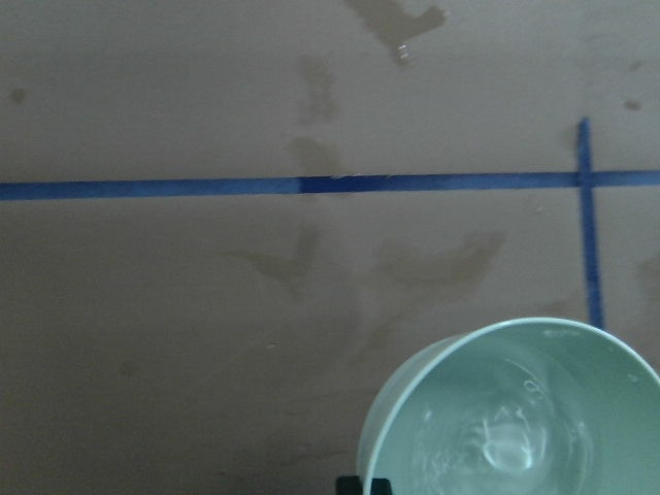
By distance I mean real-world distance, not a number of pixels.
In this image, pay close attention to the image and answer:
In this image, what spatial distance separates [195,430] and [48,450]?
0.264 ft

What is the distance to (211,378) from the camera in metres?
0.28

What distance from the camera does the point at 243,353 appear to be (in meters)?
0.28

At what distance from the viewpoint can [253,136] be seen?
28.4 cm

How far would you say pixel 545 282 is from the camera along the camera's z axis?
0.999ft

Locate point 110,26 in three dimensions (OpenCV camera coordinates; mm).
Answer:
(-126, -129, 274)

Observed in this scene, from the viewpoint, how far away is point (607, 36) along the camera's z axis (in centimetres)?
31.3

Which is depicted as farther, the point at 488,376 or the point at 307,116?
the point at 307,116

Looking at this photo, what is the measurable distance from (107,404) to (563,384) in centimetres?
23.8

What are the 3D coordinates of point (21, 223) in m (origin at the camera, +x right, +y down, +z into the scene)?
(-0.173, -0.015, 0.267)

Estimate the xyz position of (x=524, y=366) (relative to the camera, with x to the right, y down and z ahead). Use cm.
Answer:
(8.5, 5.1, 21.1)

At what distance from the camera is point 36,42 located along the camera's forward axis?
26.9 centimetres

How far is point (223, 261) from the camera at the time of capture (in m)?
0.28

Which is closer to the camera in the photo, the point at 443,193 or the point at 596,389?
the point at 596,389

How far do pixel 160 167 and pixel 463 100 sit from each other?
0.19 meters

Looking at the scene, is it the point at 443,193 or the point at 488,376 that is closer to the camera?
the point at 488,376

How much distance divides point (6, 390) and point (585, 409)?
0.968 feet

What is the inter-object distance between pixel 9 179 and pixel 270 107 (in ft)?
0.50

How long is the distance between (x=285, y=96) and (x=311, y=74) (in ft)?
0.07

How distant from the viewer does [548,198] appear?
1.003ft

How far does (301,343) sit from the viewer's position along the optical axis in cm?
28.6
